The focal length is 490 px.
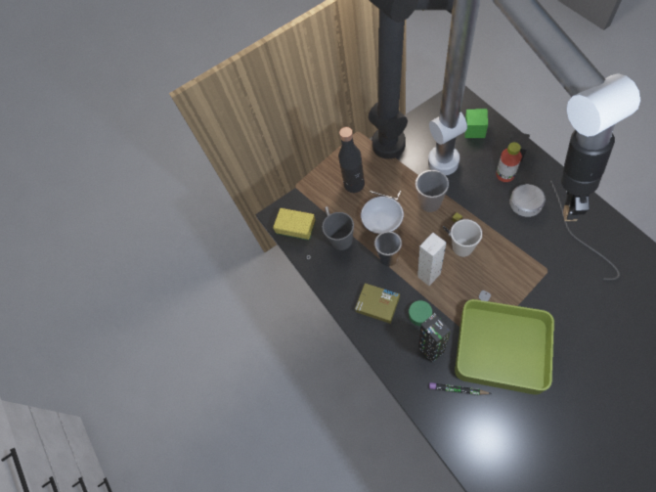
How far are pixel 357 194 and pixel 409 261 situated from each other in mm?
253

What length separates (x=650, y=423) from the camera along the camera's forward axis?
1.036 metres

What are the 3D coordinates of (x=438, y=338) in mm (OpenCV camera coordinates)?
(225, 189, 990)

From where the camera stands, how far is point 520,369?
1119 mm

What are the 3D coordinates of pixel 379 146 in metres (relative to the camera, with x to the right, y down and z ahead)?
(0.150, -0.286, 1.407)

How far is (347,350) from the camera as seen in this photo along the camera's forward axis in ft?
6.240

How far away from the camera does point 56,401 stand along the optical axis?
77.82 inches

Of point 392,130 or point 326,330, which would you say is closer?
point 392,130

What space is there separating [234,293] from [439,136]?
1176 millimetres

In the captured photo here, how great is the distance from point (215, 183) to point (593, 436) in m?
1.843

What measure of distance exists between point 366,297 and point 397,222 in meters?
0.233

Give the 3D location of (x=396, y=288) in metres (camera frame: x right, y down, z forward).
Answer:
(0.175, 0.107, 1.250)

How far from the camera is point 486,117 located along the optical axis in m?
1.374

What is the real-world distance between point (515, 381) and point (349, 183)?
2.145ft

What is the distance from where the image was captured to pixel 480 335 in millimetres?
1165

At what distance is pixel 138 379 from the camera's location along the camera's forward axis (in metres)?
1.970

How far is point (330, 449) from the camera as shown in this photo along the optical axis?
5.758 ft

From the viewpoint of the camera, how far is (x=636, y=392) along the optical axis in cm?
106.6

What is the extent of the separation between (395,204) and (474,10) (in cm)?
54.1
